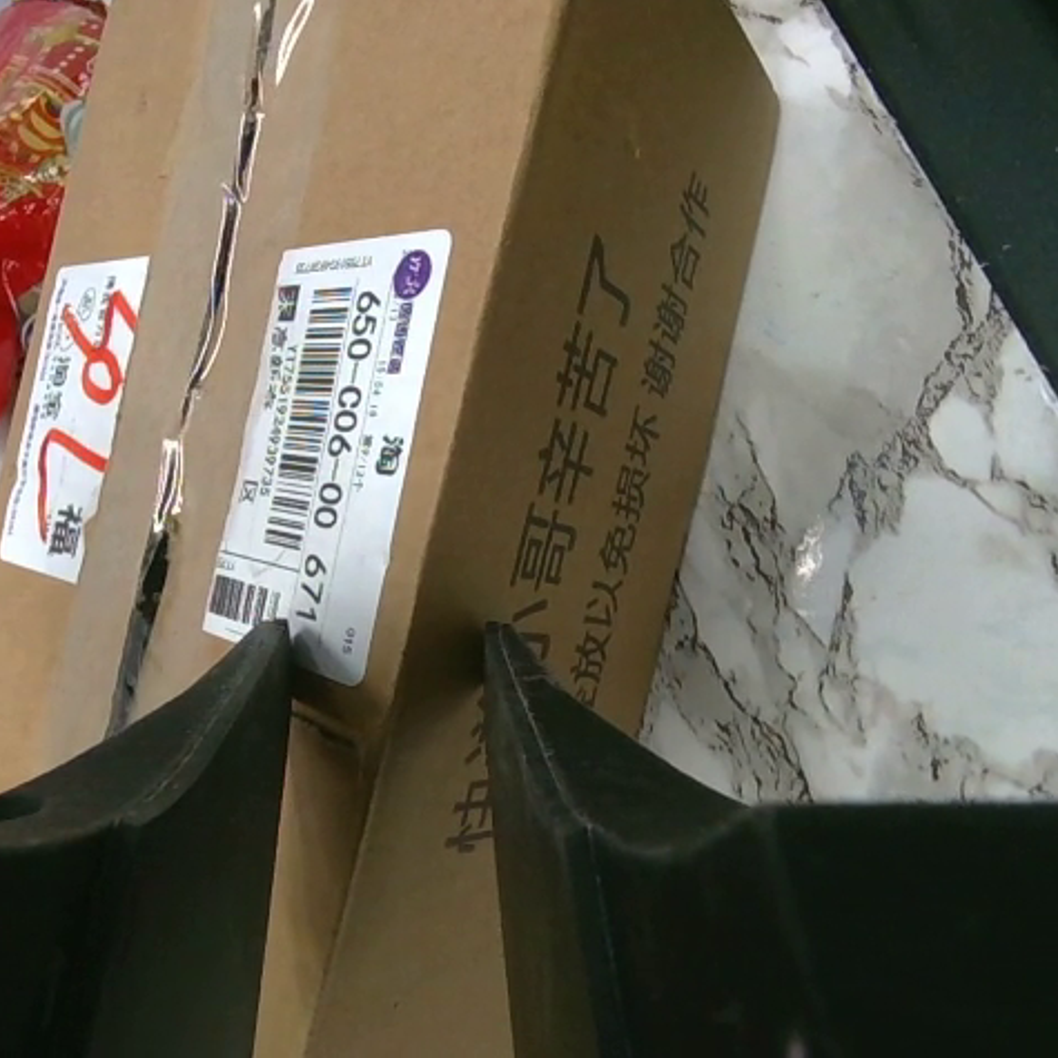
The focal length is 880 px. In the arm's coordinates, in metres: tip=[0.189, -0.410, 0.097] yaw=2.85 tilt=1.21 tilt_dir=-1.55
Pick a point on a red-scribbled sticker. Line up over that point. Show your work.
Red-scribbled sticker: at (76, 415)
Spot straight below the gripper: (389, 643)
Error right in the picture ≈ -0.083 m
Error up in the picture ≈ 0.057 m
Picture right, in the arm's axes = (cos(yaw), sin(yaw)) = (cos(2.85), sin(2.85)) = (-0.958, 0.287)
Picture up, in the arm's axes = (-sin(yaw), cos(yaw)) = (-0.287, -0.958)
Move = error right * picture right + error up * picture up = -0.083 * (-0.958, 0.287) + 0.057 * (-0.287, -0.958) = (0.063, -0.078) m
Goal = tip + move = (0.189, -0.410) + (0.063, -0.078) = (0.252, -0.488) m
Length of the move = sqrt(0.063^2 + (-0.078)^2) = 0.100 m
Already lined up (within 0.02 m)? 0.100 >= 0.02, so no
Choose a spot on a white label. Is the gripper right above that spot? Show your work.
White label: at (335, 435)
Spot straight below the gripper: (389, 643)
Error right in the picture ≈ 0.000 m
Error up in the picture ≈ 0.034 m
Picture right, in the arm's axes = (cos(yaw), sin(yaw)) = (cos(2.85), sin(2.85)) = (-0.958, 0.287)
Picture up, in the arm's axes = (-sin(yaw), cos(yaw)) = (-0.287, -0.958)
Move = error right * picture right + error up * picture up = 0.000 * (-0.958, 0.287) + 0.034 * (-0.287, -0.958) = (-0.010, -0.033) m
Goal = tip + move = (0.189, -0.410) + (-0.010, -0.033) = (0.179, -0.443) m
Length of the move = sqrt((-0.010)^2 + (-0.033)^2) = 0.034 m
Lined up (within 0.02 m)? 0.034 >= 0.02, so no
